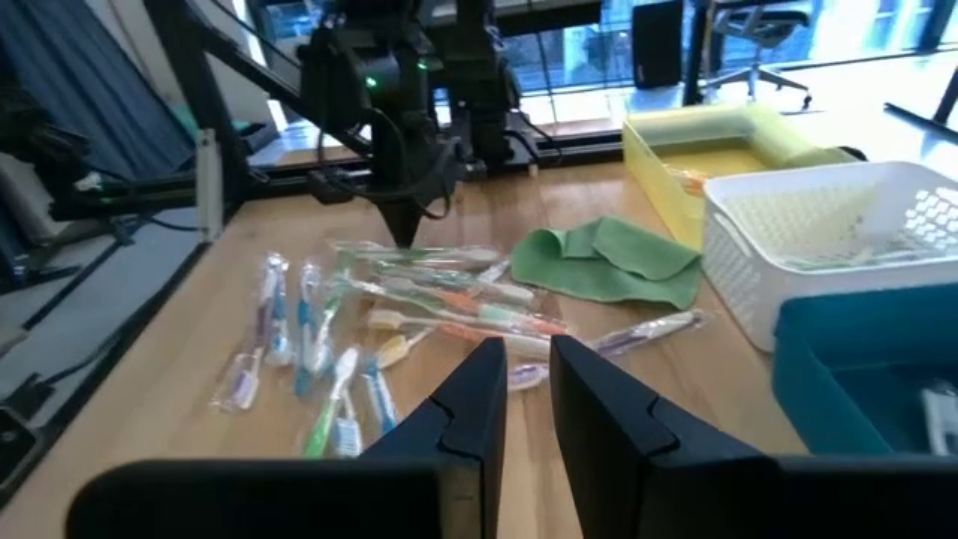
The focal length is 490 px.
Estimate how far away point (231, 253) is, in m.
0.572
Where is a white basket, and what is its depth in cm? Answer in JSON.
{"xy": [833, 229], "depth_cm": 45.6}
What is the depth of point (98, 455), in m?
0.353
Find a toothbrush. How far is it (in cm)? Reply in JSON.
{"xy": [318, 440], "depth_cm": 33.3}
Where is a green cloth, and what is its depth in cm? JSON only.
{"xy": [603, 261], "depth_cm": 48.2}
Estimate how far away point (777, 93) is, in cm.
323.8
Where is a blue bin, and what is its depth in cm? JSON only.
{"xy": [865, 345], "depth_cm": 34.2}
